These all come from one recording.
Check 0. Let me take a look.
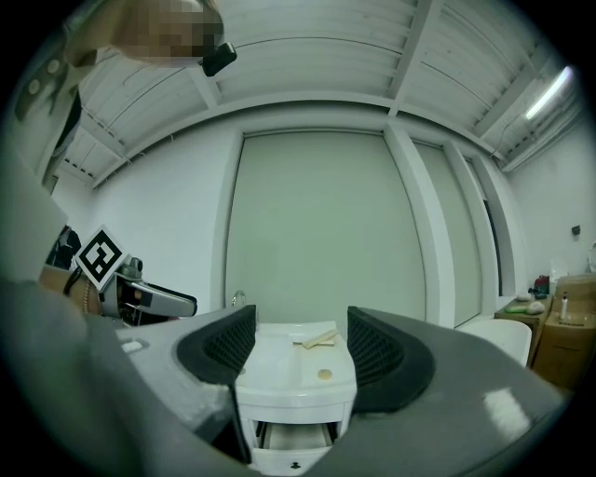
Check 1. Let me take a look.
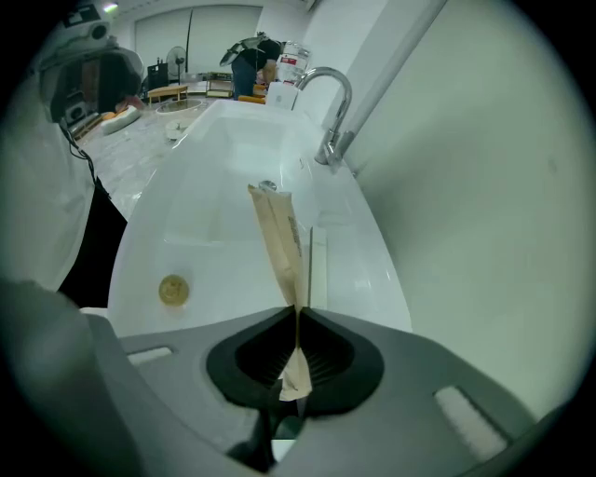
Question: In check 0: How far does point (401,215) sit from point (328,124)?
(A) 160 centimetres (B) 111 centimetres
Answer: B

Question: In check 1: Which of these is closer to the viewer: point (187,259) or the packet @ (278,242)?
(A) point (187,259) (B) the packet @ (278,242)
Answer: B

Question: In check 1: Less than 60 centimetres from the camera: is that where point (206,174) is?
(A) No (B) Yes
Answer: B

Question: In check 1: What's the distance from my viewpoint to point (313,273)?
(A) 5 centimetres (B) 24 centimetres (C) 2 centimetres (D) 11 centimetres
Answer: B

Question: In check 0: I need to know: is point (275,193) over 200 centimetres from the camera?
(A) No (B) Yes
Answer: A

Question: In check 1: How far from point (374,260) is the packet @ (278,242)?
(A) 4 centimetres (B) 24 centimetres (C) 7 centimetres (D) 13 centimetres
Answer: B

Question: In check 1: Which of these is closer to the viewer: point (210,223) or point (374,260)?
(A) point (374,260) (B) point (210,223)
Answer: A

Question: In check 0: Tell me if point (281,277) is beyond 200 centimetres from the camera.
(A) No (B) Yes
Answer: A

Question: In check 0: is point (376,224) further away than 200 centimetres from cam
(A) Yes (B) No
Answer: B

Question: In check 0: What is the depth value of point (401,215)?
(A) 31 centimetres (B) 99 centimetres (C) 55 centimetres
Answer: B

